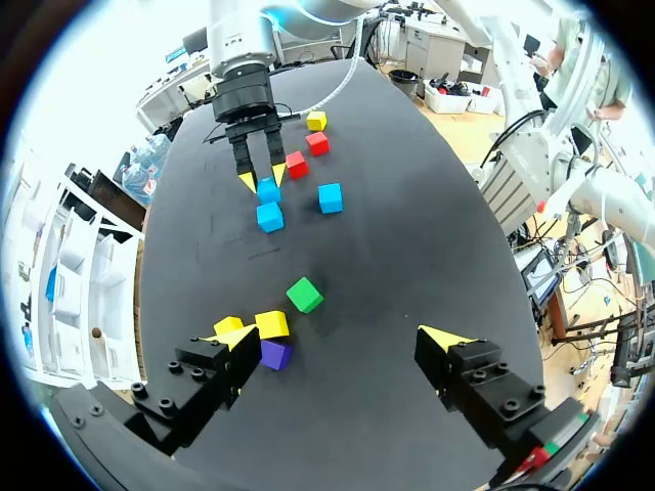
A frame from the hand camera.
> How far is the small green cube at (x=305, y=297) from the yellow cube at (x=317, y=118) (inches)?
Roughly 13.0 inches in a straight line.
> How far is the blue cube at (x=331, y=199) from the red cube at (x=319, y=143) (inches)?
Roughly 4.9 inches in a straight line.
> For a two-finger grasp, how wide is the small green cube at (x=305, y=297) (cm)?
I'd estimate 3.1 centimetres.
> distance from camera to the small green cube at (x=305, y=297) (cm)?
Approximately 24.6 centimetres.
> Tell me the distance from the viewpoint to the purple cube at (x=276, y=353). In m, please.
The camera is 0.223 metres from the purple cube at (x=276, y=353).
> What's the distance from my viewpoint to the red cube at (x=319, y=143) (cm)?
Roughly 33.6 centimetres from the viewpoint.
